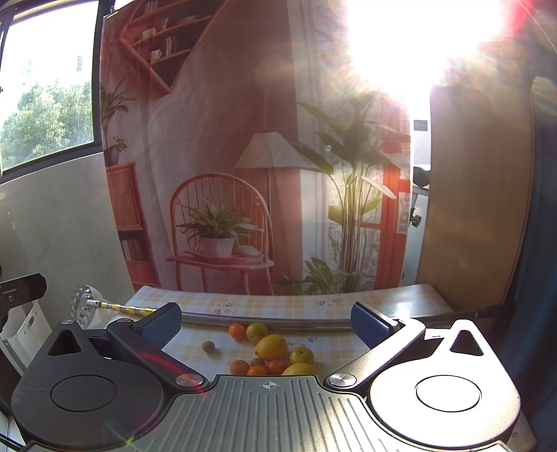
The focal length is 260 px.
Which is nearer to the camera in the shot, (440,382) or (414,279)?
(440,382)

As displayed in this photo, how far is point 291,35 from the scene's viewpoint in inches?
25.99

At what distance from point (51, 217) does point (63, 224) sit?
0.08 metres

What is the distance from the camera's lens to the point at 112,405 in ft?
0.14

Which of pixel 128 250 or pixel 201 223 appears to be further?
pixel 128 250

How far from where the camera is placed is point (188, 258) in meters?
1.07

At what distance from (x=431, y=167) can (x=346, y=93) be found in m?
0.35

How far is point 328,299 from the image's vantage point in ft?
2.25

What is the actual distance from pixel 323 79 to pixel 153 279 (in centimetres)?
108.6

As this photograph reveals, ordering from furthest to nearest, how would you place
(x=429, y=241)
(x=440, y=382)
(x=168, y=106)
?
1. (x=168, y=106)
2. (x=429, y=241)
3. (x=440, y=382)

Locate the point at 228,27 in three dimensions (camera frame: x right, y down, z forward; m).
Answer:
(-0.135, -0.759, 0.673)

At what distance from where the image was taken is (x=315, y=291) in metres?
1.01

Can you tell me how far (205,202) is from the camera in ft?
3.12

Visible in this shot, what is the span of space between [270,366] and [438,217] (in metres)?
0.60

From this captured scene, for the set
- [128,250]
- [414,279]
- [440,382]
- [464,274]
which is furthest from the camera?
[128,250]

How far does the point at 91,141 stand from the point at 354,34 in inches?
56.91

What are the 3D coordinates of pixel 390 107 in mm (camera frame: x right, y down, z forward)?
(401, -441, 692)

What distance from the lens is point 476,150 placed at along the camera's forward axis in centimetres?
46.2

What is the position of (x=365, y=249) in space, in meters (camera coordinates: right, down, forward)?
(0.352, 0.024, 0.888)

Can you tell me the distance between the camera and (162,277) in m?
1.12

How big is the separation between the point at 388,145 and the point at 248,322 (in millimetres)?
685

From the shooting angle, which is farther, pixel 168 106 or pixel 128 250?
pixel 128 250

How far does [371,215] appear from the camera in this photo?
843mm
